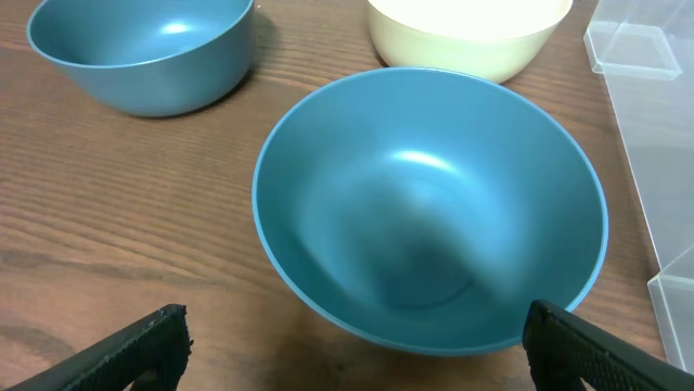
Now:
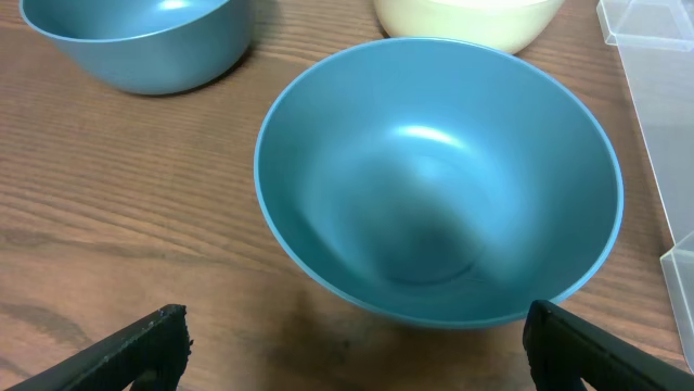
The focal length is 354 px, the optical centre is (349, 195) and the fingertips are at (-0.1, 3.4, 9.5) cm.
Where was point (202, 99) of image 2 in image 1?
[201, 121]
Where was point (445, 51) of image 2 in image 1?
[439, 81]
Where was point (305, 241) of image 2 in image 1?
[300, 265]
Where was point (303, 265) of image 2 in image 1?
[297, 290]
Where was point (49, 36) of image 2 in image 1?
[54, 61]
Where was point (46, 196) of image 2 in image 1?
[44, 216]
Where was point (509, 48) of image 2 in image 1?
[500, 76]
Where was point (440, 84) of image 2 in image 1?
[434, 112]
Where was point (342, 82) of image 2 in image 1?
[339, 108]
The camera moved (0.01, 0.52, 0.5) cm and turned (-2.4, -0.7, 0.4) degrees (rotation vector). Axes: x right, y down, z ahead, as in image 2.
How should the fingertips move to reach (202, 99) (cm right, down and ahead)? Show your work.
Same point in image 1: (201, 121)
Lens distortion: small
Corrected for the turn = (201, 121) rotated by (2.4, 0.7, -0.4) degrees = (204, 107)
Disparity in y = 107 - 99 = 8 px, too small to triangulate
Depth by eye ≈ 28.1 cm
Right of the camera ≈ -11.8 cm
Down from the camera ≈ -7.7 cm
Offset = (right, down, depth) - fingertips = (-11.8, -7.7, 28.1) - (-0.1, 3.4, 9.5) = (-11.7, -11.1, 18.6) cm
Between the fingers? no
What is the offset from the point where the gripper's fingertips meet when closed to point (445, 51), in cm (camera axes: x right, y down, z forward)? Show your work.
Same point in image 1: (439, 81)
Lens distortion: small
Corrected for the turn = (439, 81) rotated by (2.4, 0.7, -0.4) degrees = (444, 63)
Disparity in y = 63 - 51 = 12 px
Pixels from centre = 63 - 195 = -132 px
Depth = (focal length × move down - pixels from centre × move ahead) / disparity = (354 × 0.52 - (-132) × 0.5) / 12 = (184.08 - (-66)) / 12 = 250.08 / 12 = 20.8 cm
Right of the camera = (x - centre x) × depth / focal length = (445 - 349) × 20.8 / 354 = 5.6 cm
Down from the camera = (y - centre y) × depth / focal length = (51 - 195) × 20.8 / 354 = -8.5 cm
Offset = (right, down, depth) - fingertips = (5.6, -8.5, 20.8) - (-0.1, 3.4, 9.5) = (5.7, -11.9, 11.3) cm
Between the fingers? no
